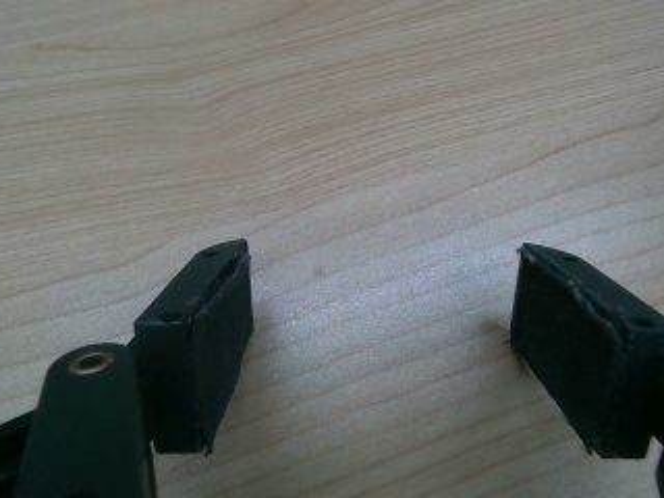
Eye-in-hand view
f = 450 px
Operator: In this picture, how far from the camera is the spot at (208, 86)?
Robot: 0.150 metres
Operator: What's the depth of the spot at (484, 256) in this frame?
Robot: 0.117 metres
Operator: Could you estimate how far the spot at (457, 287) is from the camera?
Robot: 0.113 metres
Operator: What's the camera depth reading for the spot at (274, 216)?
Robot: 0.124 metres
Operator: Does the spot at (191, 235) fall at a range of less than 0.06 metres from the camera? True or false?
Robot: false
